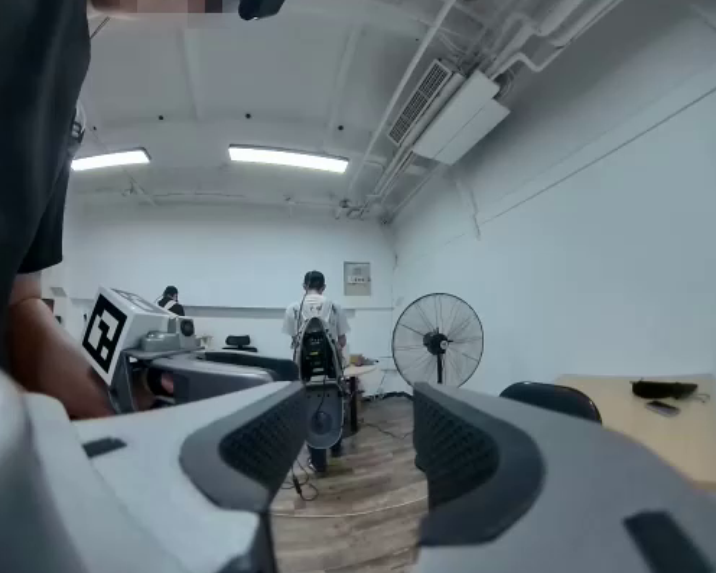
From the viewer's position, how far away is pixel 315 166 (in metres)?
2.144

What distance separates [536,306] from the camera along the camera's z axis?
4.953ft

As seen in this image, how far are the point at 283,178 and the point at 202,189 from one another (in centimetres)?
128.2

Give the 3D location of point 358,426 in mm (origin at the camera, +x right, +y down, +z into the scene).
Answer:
(12, 1698, 2387)

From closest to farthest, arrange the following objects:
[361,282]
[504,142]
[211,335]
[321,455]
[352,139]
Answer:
[321,455], [504,142], [352,139], [211,335], [361,282]

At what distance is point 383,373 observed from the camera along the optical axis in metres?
3.503

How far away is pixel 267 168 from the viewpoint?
9.079 feet

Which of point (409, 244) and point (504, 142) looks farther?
point (409, 244)

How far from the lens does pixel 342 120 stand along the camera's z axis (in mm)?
2194

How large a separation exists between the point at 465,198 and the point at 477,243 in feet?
1.785

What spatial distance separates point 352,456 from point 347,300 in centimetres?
227.5

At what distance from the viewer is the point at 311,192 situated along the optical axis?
3.246 metres

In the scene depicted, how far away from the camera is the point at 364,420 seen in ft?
8.394

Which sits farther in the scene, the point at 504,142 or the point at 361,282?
the point at 361,282

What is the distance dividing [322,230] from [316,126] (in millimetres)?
1693

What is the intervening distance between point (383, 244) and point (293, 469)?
3527 mm

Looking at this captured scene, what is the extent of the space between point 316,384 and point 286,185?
294.9 cm

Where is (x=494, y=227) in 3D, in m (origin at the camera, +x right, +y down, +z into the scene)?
(1.359, -0.584, 1.921)

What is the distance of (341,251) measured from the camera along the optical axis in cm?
366.5

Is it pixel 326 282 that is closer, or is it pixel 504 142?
pixel 504 142

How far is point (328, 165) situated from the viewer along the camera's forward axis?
2136 millimetres

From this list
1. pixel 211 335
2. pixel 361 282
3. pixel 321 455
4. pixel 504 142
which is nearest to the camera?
pixel 321 455

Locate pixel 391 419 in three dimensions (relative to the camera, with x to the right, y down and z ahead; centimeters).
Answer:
(44.0, 172.1, 256.2)
